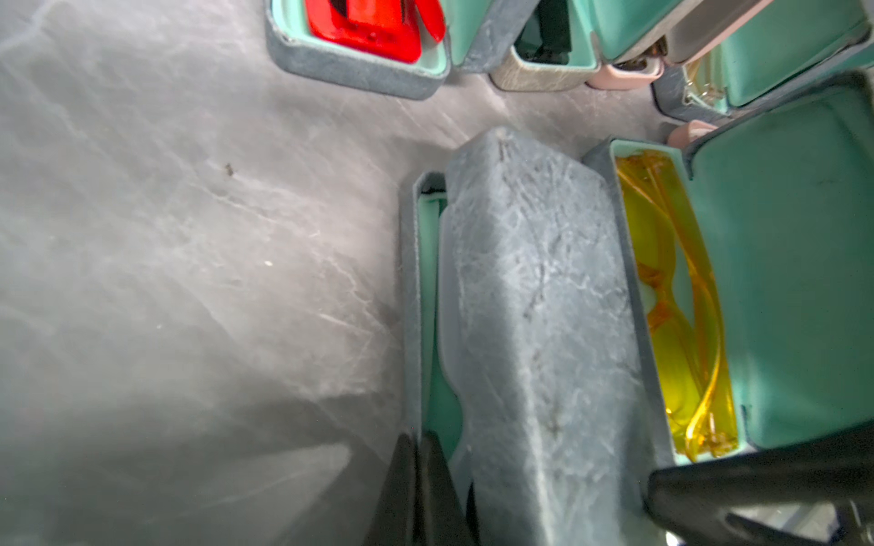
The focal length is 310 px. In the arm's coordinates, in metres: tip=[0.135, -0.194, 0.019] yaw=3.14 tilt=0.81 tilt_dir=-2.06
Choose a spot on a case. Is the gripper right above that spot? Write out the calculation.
Case: at (484, 23)
Going straight down, the gripper lands at: (428, 445)
Error right in the picture ≈ 0.005 m
Error up in the picture ≈ 0.120 m
Picture right, in the arm's axes = (cos(yaw), sin(yaw)) = (cos(3.14), sin(3.14)) = (-1.000, 0.002)
Picture up, in the arm's axes = (-sin(yaw), cos(yaw)) = (-0.002, -1.000)
Move = error right × picture right + error up × picture up = 0.005 × (-1.000, 0.002) + 0.120 × (-0.002, -1.000) = (-0.005, -0.120) m
Target = tip + move = (0.135, -0.194) + (-0.005, -0.120) = (0.130, -0.314) m
Distance to move = √((-0.005)² + (-0.120)²) = 0.120 m
Lined up (within 0.02 m)? 0.120 ≥ 0.02, so no
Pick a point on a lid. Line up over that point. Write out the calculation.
Lid: at (781, 186)
Going straight down, the gripper lands at: (428, 445)
Error right in the picture ≈ 0.177 m
Error up in the picture ≈ 0.100 m
Picture right, in the arm's axes = (cos(yaw), sin(yaw)) = (cos(3.14), sin(3.14)) = (-1.000, 0.002)
Picture up, in the arm's axes = (-sin(yaw), cos(yaw)) = (-0.002, -1.000)
Move = error right × picture right + error up × picture up = 0.177 × (-1.000, 0.002) + 0.100 × (-0.002, -1.000) = (-0.177, -0.100) m
Target = tip + move = (0.135, -0.194) + (-0.177, -0.100) = (-0.042, -0.294) m
Distance to move = √((-0.177)² + (-0.100)²) = 0.203 m
Lined up to begin with (within 0.02 m)? 0.203 ≥ 0.02, so no
